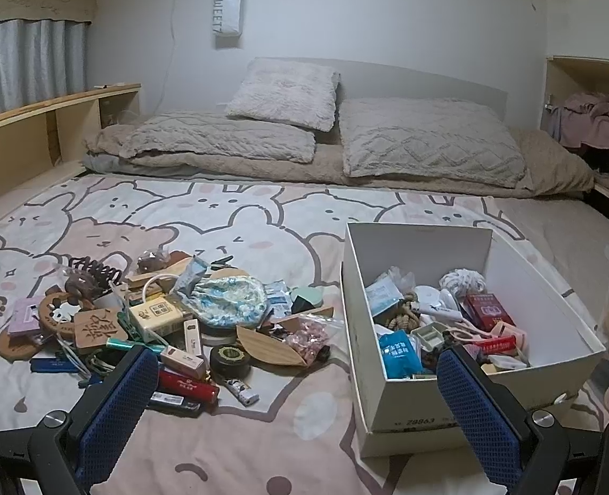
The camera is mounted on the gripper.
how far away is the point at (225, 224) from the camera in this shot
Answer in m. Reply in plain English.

From where the picture was taken, the point at (225, 224) is about 0.736 m away.

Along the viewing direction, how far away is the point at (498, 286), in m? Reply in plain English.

Relative to the camera, the point at (498, 286) sits at a depth of 0.470 m.

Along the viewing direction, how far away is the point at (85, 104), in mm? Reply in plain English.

The distance from the camera to the point at (85, 104) is 1000 mm.

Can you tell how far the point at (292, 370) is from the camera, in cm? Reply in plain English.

The depth of the point at (292, 370) is 37.9 cm.

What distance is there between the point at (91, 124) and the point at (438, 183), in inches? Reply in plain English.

The real-world distance between the point at (91, 124) and the point at (438, 183) is approximately 51.2 in.

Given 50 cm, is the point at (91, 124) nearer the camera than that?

no

